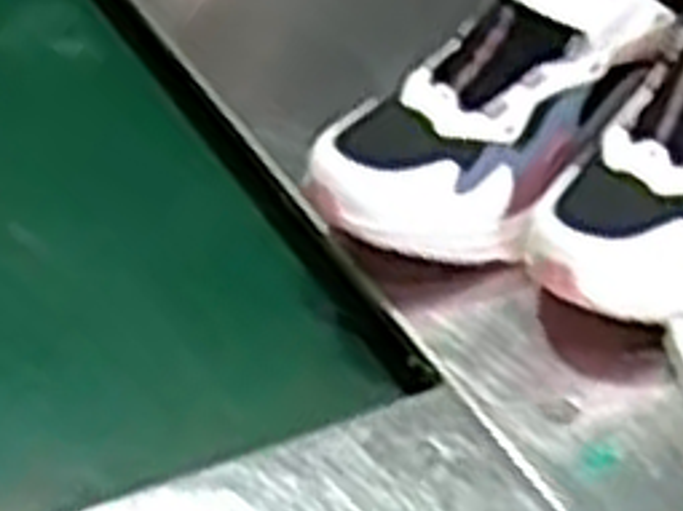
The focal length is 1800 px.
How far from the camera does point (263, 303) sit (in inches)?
35.05

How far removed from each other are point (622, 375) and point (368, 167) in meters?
0.16

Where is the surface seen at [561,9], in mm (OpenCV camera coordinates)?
(108, -121, 882)

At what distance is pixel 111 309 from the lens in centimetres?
90.1

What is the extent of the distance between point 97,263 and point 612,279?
10.85 inches

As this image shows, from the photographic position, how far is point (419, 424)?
0.80 meters

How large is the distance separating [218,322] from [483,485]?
0.18m

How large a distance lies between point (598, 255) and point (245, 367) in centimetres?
17.7

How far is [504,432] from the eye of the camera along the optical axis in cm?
81.3

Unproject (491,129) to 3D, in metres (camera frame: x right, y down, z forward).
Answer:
(0.074, -0.062, 0.887)

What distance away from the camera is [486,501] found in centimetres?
77.1

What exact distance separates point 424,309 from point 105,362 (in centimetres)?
15.8

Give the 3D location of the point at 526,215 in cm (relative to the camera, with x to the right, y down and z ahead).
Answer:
(9.0, -1.9, 87.0)

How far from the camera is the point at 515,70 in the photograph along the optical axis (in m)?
0.89

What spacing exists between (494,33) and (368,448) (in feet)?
0.75

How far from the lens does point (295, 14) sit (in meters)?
2.01

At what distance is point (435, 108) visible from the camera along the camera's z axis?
88.8cm

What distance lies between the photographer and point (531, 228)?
85.6 centimetres
